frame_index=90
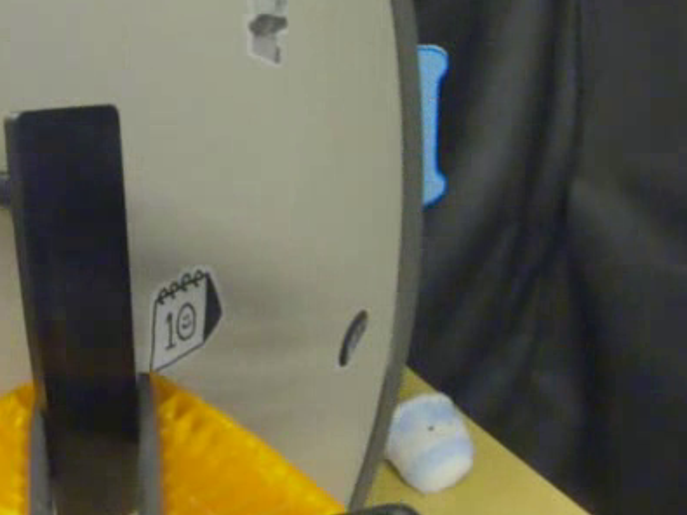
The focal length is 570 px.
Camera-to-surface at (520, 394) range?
About 1419 mm

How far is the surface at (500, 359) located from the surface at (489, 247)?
About 362 mm

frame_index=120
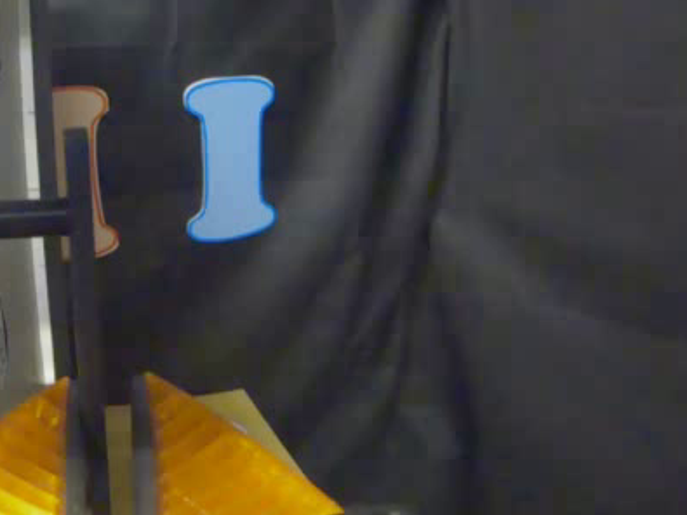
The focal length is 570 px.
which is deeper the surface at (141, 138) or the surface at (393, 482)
The surface at (393, 482)

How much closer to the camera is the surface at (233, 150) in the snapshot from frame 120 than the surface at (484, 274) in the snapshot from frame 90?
220 mm

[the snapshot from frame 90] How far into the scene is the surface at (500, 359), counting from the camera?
About 1341 mm

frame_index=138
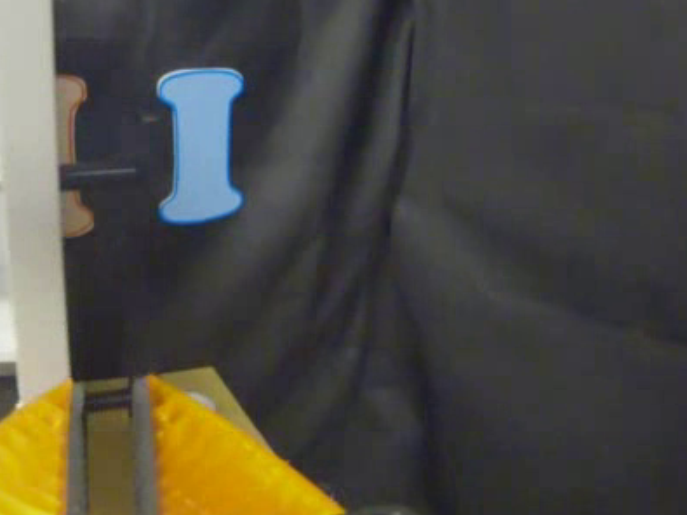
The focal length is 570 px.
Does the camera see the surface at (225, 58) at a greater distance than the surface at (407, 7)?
No

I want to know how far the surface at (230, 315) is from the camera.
About 1157 mm

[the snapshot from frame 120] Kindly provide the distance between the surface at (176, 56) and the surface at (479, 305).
About 783 mm

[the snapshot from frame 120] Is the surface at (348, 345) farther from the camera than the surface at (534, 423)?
Yes

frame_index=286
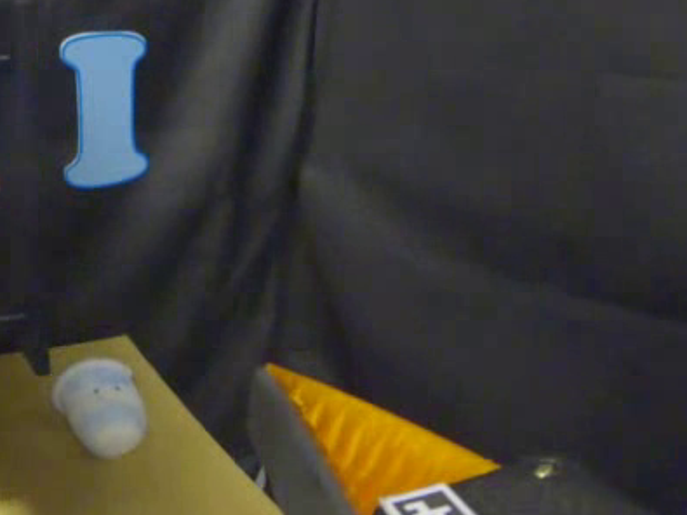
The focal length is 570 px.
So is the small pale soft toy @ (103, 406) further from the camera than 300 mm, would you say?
Yes

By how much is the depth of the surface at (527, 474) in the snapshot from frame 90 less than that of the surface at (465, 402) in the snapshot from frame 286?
260 mm

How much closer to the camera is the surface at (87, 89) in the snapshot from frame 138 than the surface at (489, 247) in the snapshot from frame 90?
304 mm

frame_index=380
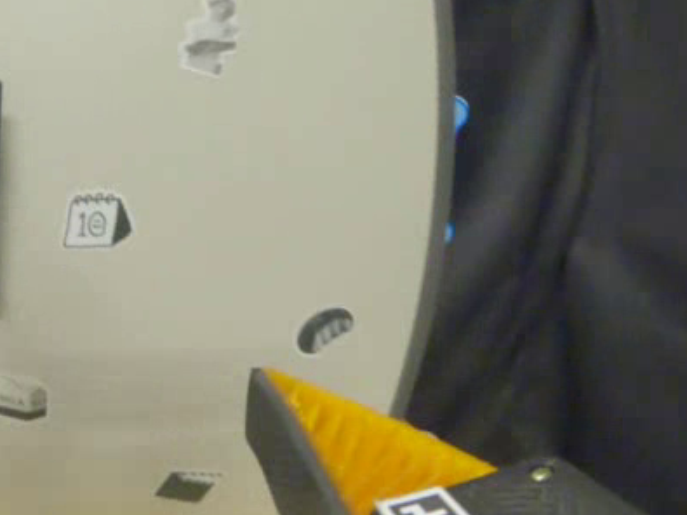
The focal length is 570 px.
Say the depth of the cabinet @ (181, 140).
About 332 mm

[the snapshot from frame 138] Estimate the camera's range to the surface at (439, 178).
About 1168 mm

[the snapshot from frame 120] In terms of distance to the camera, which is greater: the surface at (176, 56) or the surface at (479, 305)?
The surface at (479, 305)

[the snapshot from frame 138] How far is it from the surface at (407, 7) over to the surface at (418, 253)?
About 590 mm

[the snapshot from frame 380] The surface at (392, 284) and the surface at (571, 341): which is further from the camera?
The surface at (571, 341)

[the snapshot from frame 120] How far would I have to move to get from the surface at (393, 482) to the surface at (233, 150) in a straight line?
About 1036 mm

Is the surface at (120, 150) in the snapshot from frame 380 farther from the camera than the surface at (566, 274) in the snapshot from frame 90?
No

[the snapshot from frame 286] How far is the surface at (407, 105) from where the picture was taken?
About 1024 mm

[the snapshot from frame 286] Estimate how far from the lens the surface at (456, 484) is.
About 99 mm

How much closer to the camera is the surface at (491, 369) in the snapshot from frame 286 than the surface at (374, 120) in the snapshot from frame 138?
186 mm

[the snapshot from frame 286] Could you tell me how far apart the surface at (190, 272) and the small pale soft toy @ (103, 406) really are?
About 488 mm

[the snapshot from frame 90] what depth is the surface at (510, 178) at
About 1106 mm

